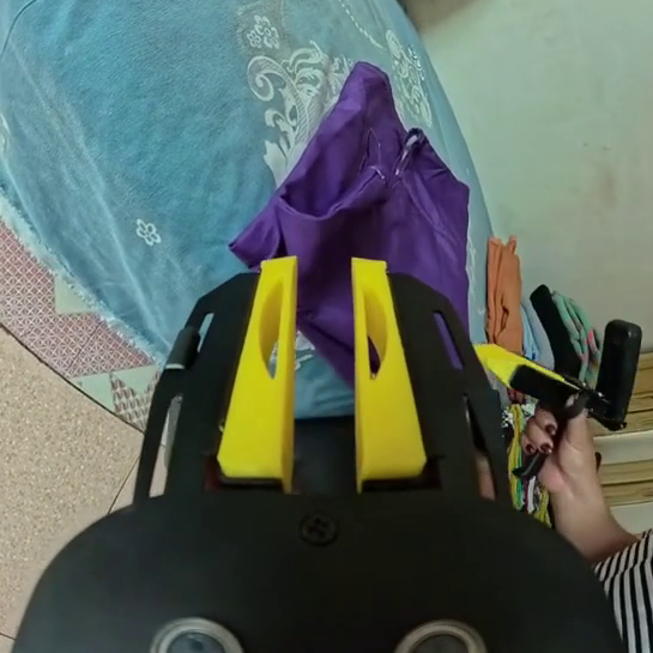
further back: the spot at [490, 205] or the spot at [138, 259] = the spot at [490, 205]
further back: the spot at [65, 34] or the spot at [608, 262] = the spot at [608, 262]
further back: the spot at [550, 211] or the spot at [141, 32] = the spot at [550, 211]
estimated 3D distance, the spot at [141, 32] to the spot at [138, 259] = 18 cm
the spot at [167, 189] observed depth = 19 cm
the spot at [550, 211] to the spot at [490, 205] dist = 25 cm
